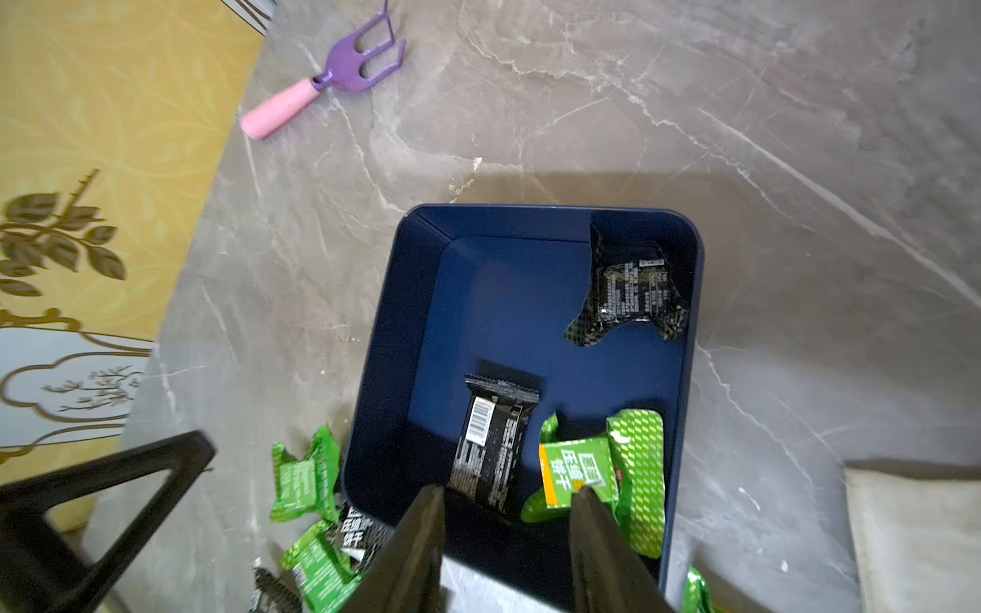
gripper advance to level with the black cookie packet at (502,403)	4.7 inches
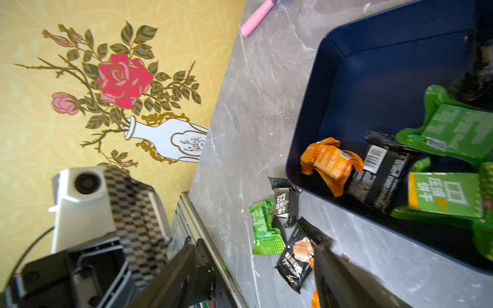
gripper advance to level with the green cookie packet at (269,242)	5.3 inches
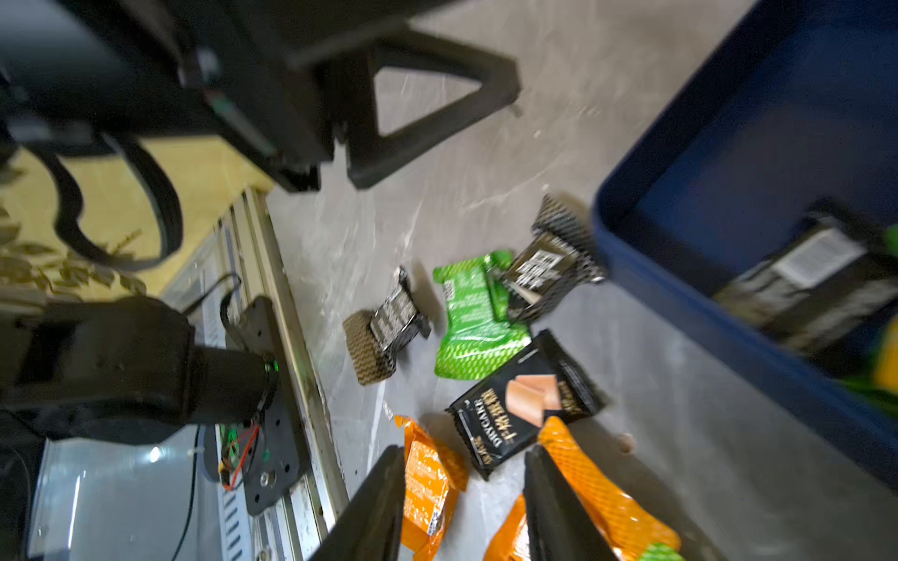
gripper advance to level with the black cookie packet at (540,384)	3.0 inches
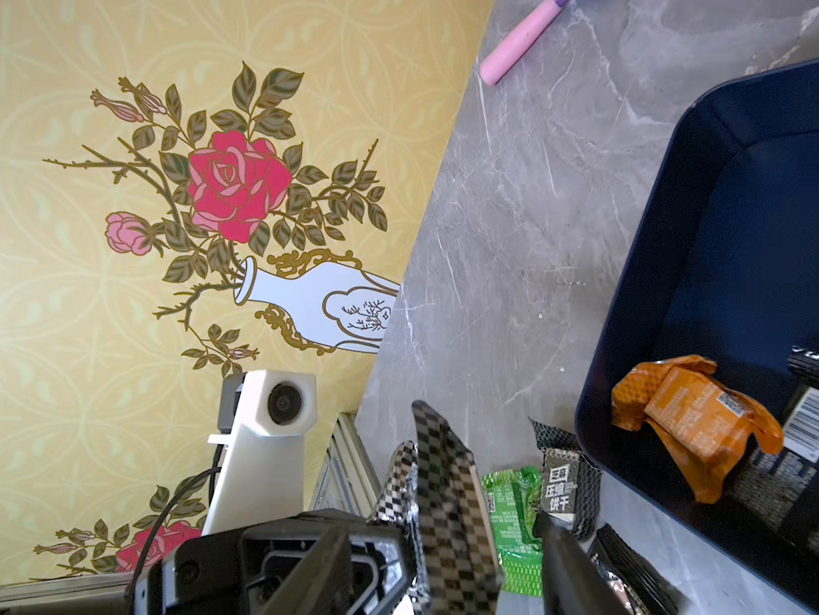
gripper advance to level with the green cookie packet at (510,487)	5.8 inches
